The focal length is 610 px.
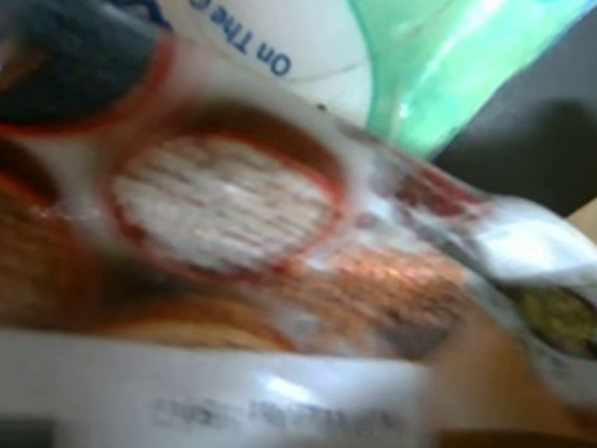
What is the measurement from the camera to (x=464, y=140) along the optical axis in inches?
3.42

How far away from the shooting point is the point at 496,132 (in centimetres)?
8.7

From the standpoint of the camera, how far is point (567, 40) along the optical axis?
0.084m

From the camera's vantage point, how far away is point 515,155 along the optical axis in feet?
0.289

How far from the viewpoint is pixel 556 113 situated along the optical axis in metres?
0.087

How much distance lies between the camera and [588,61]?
0.280ft

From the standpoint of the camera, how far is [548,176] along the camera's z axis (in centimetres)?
8.9
